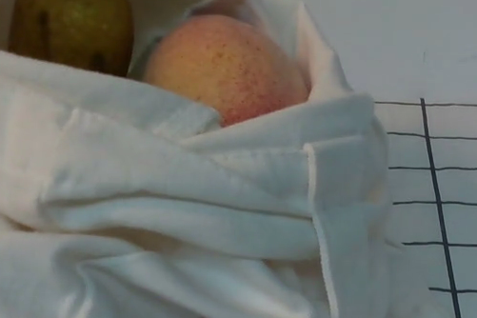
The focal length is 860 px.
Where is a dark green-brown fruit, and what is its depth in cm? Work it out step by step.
Location: (71, 15)
Opposite edges: (14, 1), (133, 27)
Size in the image = √((133 − 14)² + (27 − 1)²) = 122 px
Physical size ≈ 4.6 cm
Depth = focal length × physical size / size in the image = 860 × 4.6 / 122 = 32.4 cm
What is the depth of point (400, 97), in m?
0.574
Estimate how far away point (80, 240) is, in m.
0.242
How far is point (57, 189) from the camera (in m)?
0.235
